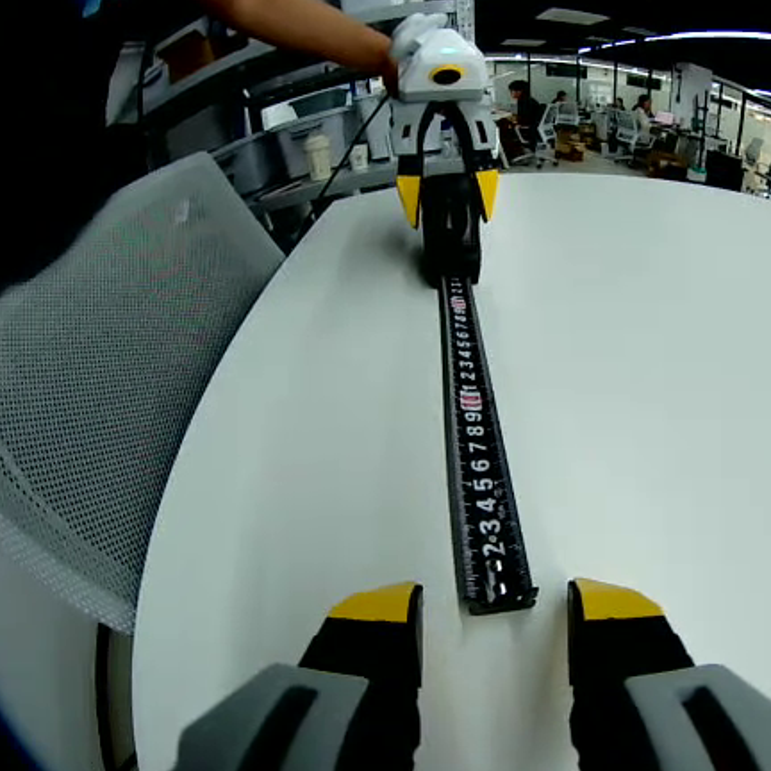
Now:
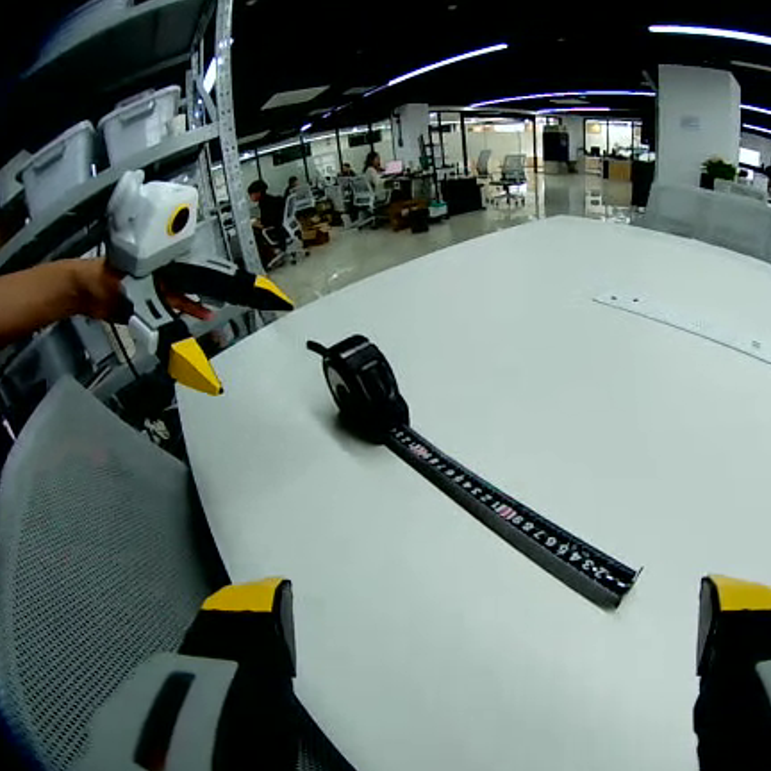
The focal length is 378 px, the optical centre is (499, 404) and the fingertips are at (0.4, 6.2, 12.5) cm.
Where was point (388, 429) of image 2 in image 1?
[450, 274]
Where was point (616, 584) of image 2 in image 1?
[498, 584]
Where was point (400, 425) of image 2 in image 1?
[464, 277]
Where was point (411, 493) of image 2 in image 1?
[419, 343]
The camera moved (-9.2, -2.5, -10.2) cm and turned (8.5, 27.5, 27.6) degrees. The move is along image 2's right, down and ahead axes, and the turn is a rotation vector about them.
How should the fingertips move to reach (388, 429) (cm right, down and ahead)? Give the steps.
Same point in image 1: (450, 274)
Lens distortion: small
With the camera's turn undone = (450, 274) rotated by (-8.5, -27.5, -27.6) degrees = (191, 403)
Parallax in x = 191 - 388 = -197 px
Pixels from centre = 191 - 499 = -308 px
Depth = (focal length * move right - pixels from centre * move ahead) / parallax = (378 * (-9.2) - (-308) * (-10.2)) / (-197) = (-3477.6 - 3141.6) / (-197) = -6619.2 / (-197) = 33.6 cm
Right of the camera ~ -10.2 cm
Down from the camera ~ 2.3 cm
Offset = (right, down, depth) - fingertips = (-10.2, 2.3, 33.6) - (0.4, 6.2, 12.5) = (-10.6, -3.9, 21.1) cm
Between the fingers? no
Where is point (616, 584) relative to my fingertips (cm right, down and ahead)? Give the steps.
Same point in image 1: (498, 584)
Lens distortion: noticeable, but triangulation still works here
With the camera's turn undone = (498, 584) rotated by (-8.5, -27.5, -27.6) degrees = (419, 695)
Parallax in x = 419 - 616 = -197 px
Pixels from centre = 419 - 499 = -80 px
Depth = (focal length * move right - pixels from centre * move ahead) / parallax = (378 * (-9.2) - (-80) * (-10.2)) / (-197) = (-3477.6 - 816) / (-197) = -4293.6 / (-197) = 21.8 cm
Right of the camera ~ 7.6 cm
Down from the camera ~ 11.7 cm
Offset = (right, down, depth) - fingertips = (7.6, 11.7, 21.8) - (0.4, 6.2, 12.5) = (7.2, 5.5, 9.3) cm
Between the fingers? no
